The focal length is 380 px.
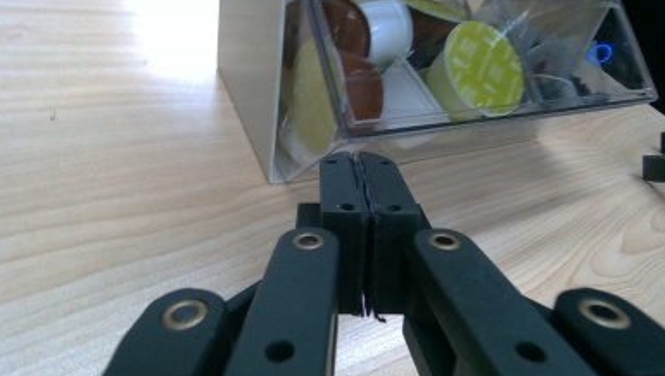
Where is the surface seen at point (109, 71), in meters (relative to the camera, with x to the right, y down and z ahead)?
(-0.154, -0.081, 0.257)

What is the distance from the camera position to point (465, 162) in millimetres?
294

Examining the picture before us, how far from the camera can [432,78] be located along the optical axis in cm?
19.6

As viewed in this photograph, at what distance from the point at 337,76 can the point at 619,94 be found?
0.234 meters

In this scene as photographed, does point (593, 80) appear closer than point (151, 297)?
No

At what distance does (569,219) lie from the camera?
28.3cm

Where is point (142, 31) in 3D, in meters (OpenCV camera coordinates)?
(-0.151, -0.124, 0.296)

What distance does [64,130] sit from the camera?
8.49 inches

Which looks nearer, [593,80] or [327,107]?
[327,107]

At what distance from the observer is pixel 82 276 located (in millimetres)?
166

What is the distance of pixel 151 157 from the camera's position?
219mm

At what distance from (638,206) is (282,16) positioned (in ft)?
1.093

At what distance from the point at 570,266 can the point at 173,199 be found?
25.6 centimetres

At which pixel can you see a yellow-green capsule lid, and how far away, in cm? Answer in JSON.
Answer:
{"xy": [482, 68], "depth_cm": 19.8}

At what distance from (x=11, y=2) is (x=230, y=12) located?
17.7 centimetres

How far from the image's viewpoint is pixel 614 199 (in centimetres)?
31.5

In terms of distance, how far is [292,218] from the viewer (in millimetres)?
217

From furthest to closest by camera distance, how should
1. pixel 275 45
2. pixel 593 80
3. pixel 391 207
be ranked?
1. pixel 593 80
2. pixel 275 45
3. pixel 391 207
